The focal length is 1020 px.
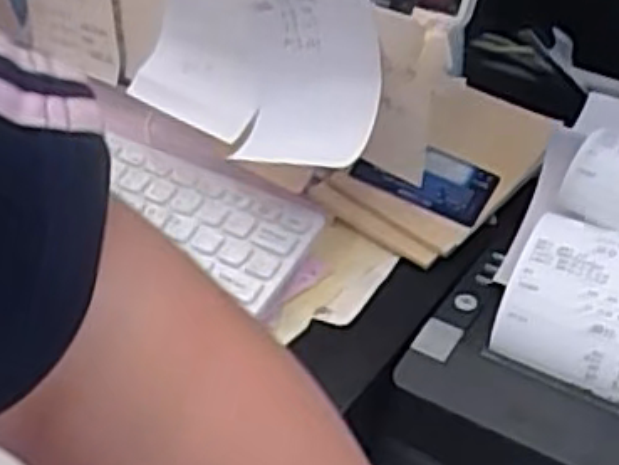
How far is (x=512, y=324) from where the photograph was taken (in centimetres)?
55.2

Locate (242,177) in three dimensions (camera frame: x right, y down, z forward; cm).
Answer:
(-3.9, -3.2, 60.1)

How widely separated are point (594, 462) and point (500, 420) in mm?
50

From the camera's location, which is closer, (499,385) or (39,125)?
(39,125)

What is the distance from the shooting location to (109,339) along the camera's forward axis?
26.3 cm

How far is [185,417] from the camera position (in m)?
0.27

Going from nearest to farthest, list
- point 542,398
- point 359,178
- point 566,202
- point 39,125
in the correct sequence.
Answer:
point 39,125 → point 542,398 → point 566,202 → point 359,178

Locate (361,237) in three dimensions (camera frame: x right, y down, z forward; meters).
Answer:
(0.032, 0.003, 0.632)

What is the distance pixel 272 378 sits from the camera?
0.28 m

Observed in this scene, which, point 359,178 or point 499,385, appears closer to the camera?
point 499,385

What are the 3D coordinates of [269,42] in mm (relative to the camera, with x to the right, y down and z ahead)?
(-22, -104, 570)

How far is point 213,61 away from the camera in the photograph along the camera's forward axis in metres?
0.59

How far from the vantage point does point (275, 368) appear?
0.916 feet

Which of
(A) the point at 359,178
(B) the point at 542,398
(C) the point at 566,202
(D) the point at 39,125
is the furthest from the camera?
(A) the point at 359,178

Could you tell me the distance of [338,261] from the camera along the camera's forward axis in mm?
629

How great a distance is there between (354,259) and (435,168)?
3.42 inches

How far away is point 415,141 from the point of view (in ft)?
1.88

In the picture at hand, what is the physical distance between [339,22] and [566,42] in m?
0.28

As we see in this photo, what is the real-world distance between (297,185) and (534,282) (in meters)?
0.15

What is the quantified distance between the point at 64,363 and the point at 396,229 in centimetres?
37.8

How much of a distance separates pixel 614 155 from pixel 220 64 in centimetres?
23.0

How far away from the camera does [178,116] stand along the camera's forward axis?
58.9 cm

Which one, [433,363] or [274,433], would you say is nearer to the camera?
[274,433]
